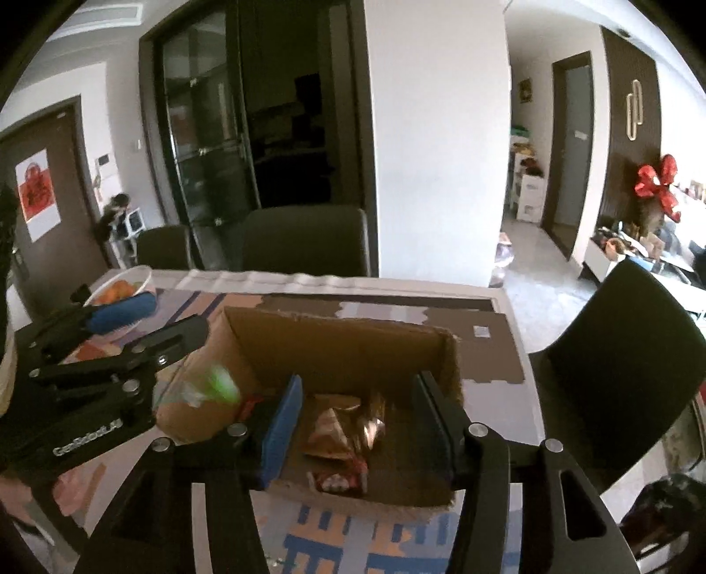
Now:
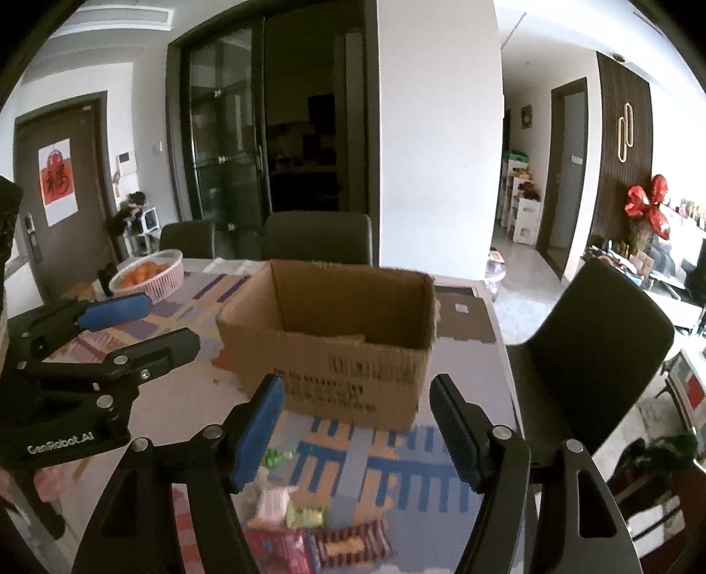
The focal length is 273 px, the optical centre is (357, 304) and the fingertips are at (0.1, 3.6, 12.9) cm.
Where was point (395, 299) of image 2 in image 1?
[402, 357]
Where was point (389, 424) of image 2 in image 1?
[394, 516]
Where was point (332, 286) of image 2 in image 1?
[313, 340]
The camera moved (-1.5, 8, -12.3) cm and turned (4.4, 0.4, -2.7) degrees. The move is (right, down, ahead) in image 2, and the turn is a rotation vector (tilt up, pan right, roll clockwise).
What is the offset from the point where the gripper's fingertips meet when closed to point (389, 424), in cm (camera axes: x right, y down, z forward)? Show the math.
Match in image 1: (394, 516)
Lens distortion: too large to triangulate
Depth ≈ 30.4 cm
Right of the camera ≈ 3.9 cm
Down from the camera ≈ 14.5 cm
Offset = (right, down, depth) - fingertips = (3.9, 14.5, 30.4) - (0.1, 3.6, 12.9) = (3.8, 10.9, 17.5) cm
Between the fingers? no
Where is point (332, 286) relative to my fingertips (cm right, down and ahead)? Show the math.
Match in image 1: (313, 340)
Lens distortion: small
With the camera's turn undone = (313, 340) rotated by (-4.4, -0.4, 2.7) degrees = (308, 359)
Shift in y = 359 - 286 = 73 px
Pixels from centre = 359 - 304 = 55 px
Depth = (focal length · move down - pixels from centre · move ahead) / shift = (273 · 8 - 55 · (-12.3)) / 73 = (2184 - (-676.5)) / 73 = 2860.5 / 73 = 39.2 cm
Right of the camera = (x - centre x) · depth / focal length = (332 - 357) · 39.2 / 273 = -3.6 cm
Down from the camera = (y - centre y) · depth / focal length = (286 - 304) · 39.2 / 273 = -2.6 cm
Offset = (right, down, depth) - fingertips = (-3.6, -2.6, 39.2) - (0.1, 3.6, 12.9) = (-3.7, -6.2, 26.3) cm
Between the fingers? no
